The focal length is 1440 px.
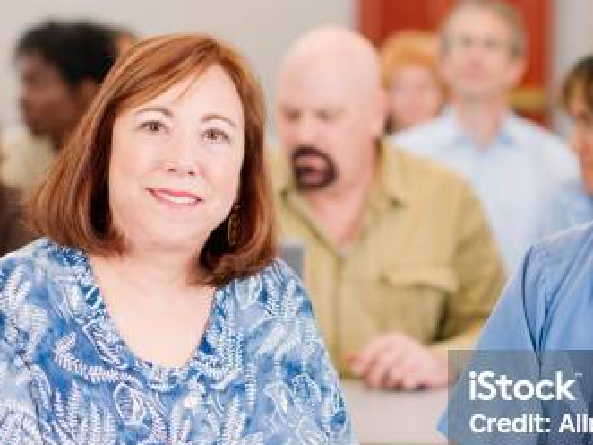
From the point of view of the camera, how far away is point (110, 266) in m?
1.93

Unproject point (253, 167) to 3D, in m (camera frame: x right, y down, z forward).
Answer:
(-0.06, -0.08, 2.04)

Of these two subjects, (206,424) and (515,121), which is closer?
(206,424)

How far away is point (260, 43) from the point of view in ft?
24.6

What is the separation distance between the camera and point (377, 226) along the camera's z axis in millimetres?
3507

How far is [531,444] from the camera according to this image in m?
1.99

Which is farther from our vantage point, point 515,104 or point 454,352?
point 515,104

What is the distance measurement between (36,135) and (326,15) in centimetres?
313

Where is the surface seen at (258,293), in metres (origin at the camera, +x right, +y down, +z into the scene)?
(-0.05, 0.10, 1.98)

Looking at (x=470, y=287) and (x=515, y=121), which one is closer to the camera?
(x=470, y=287)

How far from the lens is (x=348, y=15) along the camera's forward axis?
759 centimetres

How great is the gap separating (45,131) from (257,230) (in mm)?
2732

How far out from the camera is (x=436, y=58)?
20.5ft

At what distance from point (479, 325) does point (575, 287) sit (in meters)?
1.42

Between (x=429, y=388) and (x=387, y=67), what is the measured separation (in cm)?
341

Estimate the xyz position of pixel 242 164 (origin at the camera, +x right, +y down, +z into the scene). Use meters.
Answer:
(-0.07, -0.08, 2.03)

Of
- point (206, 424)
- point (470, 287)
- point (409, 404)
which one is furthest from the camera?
point (470, 287)

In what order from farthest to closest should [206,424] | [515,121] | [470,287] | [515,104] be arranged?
[515,104]
[515,121]
[470,287]
[206,424]

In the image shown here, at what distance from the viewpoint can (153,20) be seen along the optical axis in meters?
7.49

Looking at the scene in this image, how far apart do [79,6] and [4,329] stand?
5.85 m

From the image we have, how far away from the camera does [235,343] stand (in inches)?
75.4

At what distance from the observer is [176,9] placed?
7.52 meters

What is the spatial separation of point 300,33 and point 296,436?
5.77m
